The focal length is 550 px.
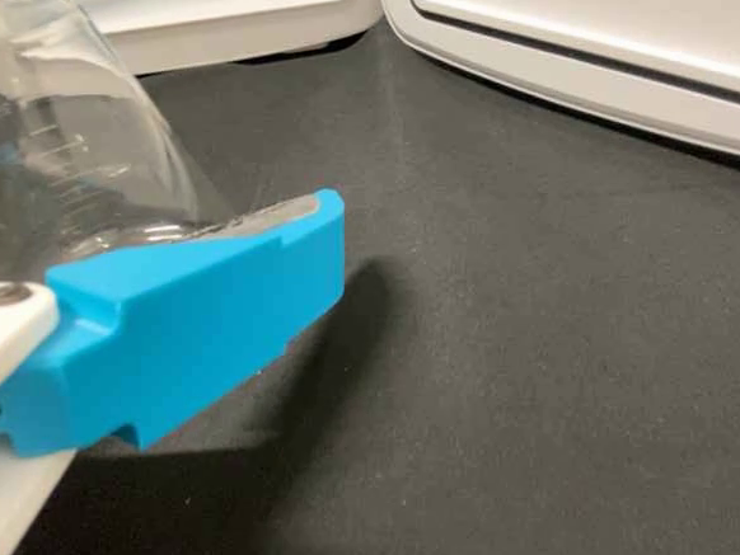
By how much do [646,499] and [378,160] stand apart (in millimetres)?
172

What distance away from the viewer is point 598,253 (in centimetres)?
20.0

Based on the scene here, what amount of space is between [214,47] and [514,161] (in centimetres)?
21.0

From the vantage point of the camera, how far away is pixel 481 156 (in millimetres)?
251

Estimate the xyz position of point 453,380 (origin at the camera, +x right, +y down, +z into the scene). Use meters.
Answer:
(0.024, 0.030, 0.164)

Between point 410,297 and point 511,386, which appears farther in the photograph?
point 410,297

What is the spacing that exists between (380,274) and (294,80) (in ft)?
0.576

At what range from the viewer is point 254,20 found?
339mm

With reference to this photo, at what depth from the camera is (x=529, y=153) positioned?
250mm

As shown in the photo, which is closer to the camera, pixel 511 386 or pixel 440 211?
pixel 511 386

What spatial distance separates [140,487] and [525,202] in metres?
0.169

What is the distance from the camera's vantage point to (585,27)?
9.89 inches

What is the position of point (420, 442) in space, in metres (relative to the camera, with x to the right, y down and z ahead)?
(0.013, 0.044, 0.150)

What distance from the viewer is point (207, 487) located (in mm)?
144

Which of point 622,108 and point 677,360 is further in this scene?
point 622,108

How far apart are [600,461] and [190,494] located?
4.14 inches

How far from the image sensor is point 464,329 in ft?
0.582

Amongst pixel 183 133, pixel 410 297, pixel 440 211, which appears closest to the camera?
pixel 410 297

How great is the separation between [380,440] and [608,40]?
0.201 metres

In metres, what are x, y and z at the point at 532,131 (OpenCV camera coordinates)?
(0.076, -0.069, 0.264)

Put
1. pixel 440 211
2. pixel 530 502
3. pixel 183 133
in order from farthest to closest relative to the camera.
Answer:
1. pixel 183 133
2. pixel 440 211
3. pixel 530 502

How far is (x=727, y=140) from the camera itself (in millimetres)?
223

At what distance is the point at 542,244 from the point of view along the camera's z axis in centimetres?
20.5
